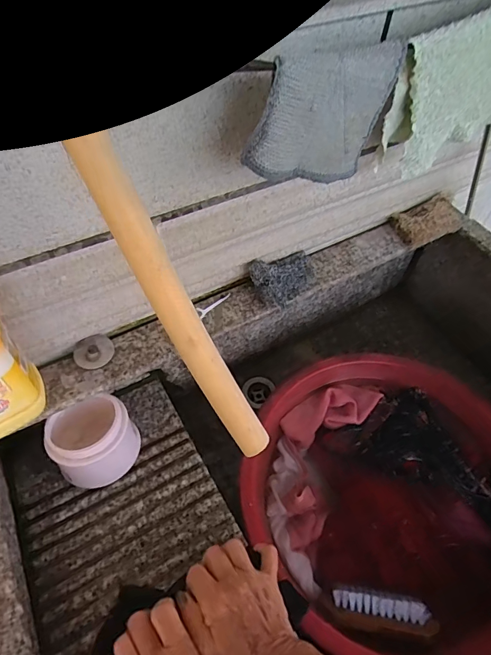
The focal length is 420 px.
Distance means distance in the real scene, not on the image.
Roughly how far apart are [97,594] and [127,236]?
1.318 feet

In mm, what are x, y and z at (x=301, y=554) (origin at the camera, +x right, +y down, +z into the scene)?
(71, 286, 528)

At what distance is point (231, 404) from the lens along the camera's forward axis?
288mm

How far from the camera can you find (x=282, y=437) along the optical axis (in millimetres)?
604

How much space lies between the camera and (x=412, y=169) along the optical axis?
487 millimetres

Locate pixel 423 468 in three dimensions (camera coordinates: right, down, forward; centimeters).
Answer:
(24.1, 19.1, 56.9)

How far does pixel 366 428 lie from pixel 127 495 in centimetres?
33.5

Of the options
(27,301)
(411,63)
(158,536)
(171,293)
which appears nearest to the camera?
(171,293)

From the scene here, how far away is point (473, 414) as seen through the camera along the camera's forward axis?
1.920ft

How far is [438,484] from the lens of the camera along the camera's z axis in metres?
0.557

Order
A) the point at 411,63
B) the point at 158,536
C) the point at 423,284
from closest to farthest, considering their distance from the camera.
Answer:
the point at 411,63
the point at 158,536
the point at 423,284

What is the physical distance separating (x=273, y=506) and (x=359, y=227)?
42.0 centimetres

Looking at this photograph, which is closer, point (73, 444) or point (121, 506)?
point (121, 506)

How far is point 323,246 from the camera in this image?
2.034 ft

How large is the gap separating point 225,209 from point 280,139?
12.4 centimetres

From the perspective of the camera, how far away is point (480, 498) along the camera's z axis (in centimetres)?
54.2

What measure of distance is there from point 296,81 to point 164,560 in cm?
48.1

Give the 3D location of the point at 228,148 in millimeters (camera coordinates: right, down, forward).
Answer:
(-17, -179, 422)

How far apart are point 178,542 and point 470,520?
14.33 inches

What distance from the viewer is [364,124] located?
386 mm

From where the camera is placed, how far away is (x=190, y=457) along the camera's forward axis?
0.536 m

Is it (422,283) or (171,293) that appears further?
(422,283)

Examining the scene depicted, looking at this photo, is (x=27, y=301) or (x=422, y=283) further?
(x=422, y=283)
